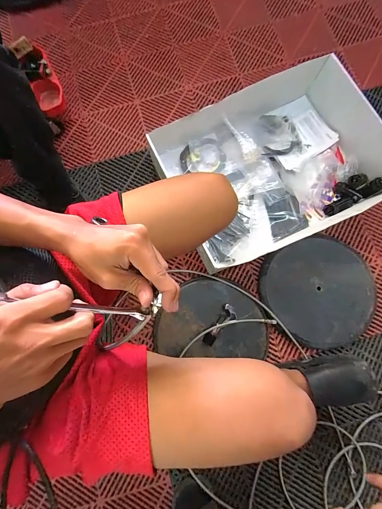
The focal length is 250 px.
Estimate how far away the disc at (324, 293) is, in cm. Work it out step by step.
Edges: (258, 292), (376, 292)
Real span ≈ 35.5 cm
Apparent span = 376 - 258 = 118 px
Depth = focal length * real span / apparent span = 250 * 35.5 / 118 = 75.2 cm
